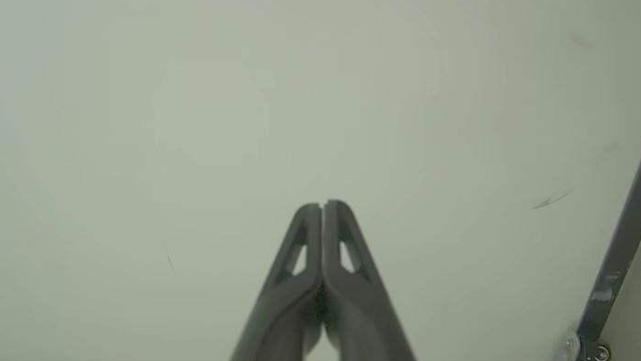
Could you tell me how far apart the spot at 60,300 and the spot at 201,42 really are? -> Best guess: 25.1 inches.
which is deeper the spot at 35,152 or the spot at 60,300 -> I'd go with the spot at 60,300.
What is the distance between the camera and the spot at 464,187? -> Maybe 31.8 inches.
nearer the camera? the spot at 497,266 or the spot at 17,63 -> It looks like the spot at 17,63 is nearer.
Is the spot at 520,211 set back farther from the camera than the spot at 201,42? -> Yep
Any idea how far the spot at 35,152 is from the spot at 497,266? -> That's roughly 34.2 inches.
